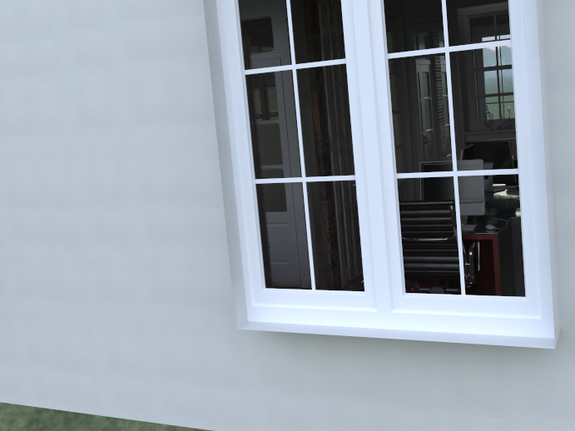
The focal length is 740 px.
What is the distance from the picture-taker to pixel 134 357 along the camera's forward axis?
437cm

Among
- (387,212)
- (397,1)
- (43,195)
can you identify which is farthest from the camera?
(397,1)

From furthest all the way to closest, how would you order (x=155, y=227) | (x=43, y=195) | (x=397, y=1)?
(x=397, y=1), (x=43, y=195), (x=155, y=227)

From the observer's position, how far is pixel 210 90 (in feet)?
12.6

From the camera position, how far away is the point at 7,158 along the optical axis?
4.52 metres

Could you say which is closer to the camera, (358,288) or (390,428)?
(390,428)

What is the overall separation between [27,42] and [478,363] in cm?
308

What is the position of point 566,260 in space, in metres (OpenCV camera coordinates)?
(1.21, 0.19, 3.25)

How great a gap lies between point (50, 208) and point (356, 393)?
6.95ft

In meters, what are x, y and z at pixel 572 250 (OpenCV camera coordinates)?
(1.23, 0.15, 3.23)

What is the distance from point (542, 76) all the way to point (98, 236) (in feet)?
8.60

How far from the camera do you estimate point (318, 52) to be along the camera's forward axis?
21.0ft

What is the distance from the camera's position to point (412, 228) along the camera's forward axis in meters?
5.19

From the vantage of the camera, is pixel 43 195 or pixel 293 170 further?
pixel 293 170

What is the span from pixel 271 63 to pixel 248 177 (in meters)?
3.33

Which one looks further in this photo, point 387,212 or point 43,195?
point 43,195

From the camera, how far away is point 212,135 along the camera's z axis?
3.88 meters

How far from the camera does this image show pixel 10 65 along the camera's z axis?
172 inches

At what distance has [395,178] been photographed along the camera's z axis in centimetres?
339

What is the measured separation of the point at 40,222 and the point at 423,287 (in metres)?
2.75

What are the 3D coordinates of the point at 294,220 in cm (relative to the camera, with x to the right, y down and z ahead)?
(6, 5, 699)

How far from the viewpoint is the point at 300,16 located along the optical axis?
967 centimetres

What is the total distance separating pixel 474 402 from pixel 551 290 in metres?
0.72
